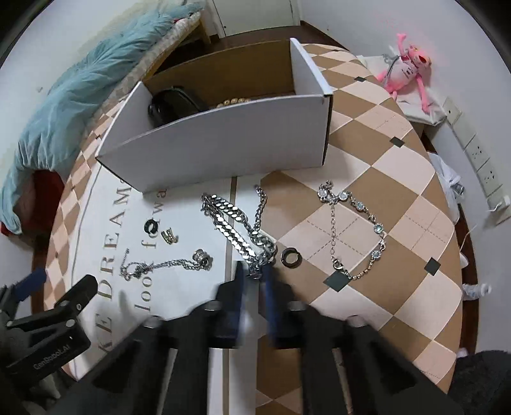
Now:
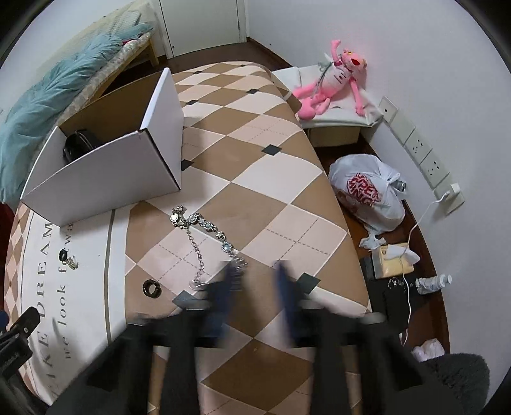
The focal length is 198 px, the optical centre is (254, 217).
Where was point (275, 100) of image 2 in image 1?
[384, 93]
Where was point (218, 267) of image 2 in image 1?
[370, 247]
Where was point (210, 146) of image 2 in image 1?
[341, 127]
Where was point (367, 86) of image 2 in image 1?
[431, 84]
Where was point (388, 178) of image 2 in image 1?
[450, 180]
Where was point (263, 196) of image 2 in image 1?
[399, 185]
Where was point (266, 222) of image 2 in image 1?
[405, 209]
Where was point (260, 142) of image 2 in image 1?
[386, 132]
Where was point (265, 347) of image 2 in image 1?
[402, 325]
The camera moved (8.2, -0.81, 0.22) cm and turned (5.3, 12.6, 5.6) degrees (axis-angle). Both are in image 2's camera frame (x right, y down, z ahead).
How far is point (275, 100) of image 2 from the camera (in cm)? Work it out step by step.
Match in image 1: (384, 93)
Lens distortion: too large to triangulate
Depth by eye ≈ 21.6 cm
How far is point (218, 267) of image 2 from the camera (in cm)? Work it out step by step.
Match in image 1: (370, 247)
Lens distortion: too large to triangulate
Depth by eye ≈ 13.3 cm
